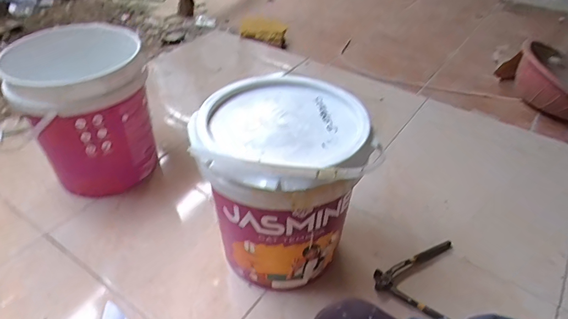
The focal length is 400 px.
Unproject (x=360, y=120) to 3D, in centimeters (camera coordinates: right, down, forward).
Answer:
(13.2, -6.8, 69.6)

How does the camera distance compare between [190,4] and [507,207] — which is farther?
[190,4]

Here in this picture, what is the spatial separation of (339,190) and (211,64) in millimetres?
1550

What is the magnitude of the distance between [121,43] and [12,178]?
0.475m

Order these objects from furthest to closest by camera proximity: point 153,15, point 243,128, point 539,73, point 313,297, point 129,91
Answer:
point 153,15, point 539,73, point 129,91, point 313,297, point 243,128

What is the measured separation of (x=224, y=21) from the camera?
203.3 cm

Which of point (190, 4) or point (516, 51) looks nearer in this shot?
point (516, 51)

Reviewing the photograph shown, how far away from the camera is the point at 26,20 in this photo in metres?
1.802

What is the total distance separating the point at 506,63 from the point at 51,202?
1705 millimetres

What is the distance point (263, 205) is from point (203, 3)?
2106 mm

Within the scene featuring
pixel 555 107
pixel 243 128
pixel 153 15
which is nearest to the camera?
pixel 243 128

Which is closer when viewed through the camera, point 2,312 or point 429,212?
point 2,312

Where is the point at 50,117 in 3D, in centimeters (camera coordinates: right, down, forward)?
(-48.2, -8.6, 83.2)

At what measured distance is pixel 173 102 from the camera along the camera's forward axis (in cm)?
159.4

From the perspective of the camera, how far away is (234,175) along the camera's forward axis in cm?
59.8

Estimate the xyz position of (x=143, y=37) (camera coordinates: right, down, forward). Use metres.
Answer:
(-0.620, -0.539, 1.782)

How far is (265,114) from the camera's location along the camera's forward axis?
2.408ft

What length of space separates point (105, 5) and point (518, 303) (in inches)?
89.56

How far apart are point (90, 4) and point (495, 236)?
7.143ft

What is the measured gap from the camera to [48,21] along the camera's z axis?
1.837 metres

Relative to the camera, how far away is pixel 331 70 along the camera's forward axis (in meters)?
1.575

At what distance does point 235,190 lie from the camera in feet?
2.032

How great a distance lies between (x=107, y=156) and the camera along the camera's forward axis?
936mm
